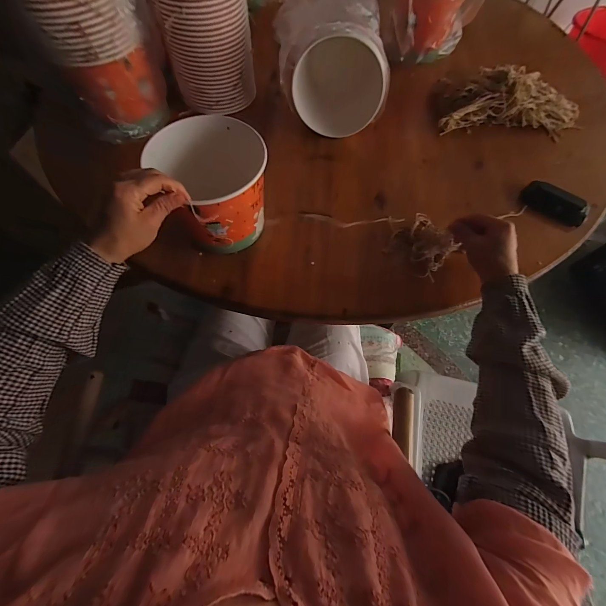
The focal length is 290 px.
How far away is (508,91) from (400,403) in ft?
2.094

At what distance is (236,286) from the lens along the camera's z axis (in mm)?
461

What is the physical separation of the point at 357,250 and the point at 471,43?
71.1cm

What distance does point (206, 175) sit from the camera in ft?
1.429

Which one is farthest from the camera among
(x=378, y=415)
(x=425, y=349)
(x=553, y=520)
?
(x=425, y=349)

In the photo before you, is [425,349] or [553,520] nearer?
[553,520]

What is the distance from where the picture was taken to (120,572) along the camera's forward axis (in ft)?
0.599

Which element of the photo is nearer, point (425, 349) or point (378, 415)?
point (378, 415)

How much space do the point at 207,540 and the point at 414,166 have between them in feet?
2.067

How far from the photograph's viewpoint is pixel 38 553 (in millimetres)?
188

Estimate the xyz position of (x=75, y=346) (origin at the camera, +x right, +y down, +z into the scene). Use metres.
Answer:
(-0.242, 0.046, 0.309)

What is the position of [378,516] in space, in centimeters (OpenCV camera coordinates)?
(6.6, 18.7, 25.4)

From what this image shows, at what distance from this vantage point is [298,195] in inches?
21.11

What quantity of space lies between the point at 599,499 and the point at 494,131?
1.239 meters

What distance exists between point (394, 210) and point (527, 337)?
29.9 centimetres

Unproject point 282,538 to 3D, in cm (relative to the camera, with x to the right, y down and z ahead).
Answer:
(-1.6, 18.3, 22.6)

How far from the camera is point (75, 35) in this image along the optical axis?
0.434 metres

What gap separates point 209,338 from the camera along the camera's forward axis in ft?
1.997

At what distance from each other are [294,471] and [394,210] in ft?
1.470

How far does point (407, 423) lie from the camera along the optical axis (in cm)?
44.9

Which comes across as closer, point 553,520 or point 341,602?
point 341,602

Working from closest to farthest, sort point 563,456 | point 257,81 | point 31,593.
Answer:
point 31,593 < point 563,456 < point 257,81

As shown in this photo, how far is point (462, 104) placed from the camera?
60.4cm
